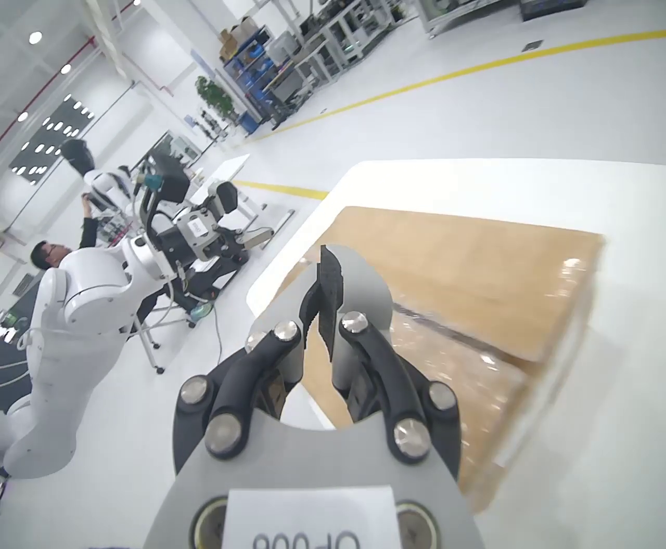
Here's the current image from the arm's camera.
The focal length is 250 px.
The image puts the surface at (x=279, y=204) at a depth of 270 cm.
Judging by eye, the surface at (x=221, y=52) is 521 cm from the camera.
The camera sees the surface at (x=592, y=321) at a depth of 26 cm.
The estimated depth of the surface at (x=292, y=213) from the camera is 233 cm.
